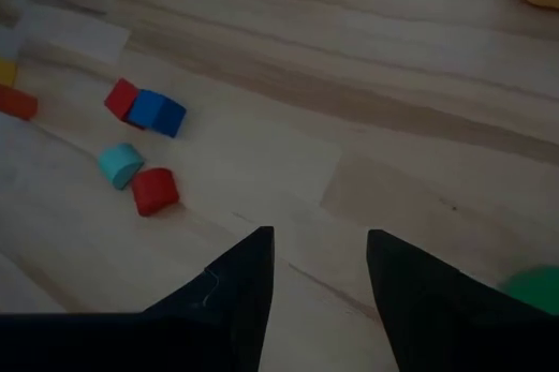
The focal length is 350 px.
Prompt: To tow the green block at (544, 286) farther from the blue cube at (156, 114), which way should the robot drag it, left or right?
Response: Right.

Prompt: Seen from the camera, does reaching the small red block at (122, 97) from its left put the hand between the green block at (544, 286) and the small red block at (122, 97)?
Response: No.

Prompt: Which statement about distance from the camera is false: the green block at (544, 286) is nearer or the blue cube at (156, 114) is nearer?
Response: The blue cube is nearer.

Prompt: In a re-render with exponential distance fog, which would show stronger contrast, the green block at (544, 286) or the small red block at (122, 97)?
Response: The green block.

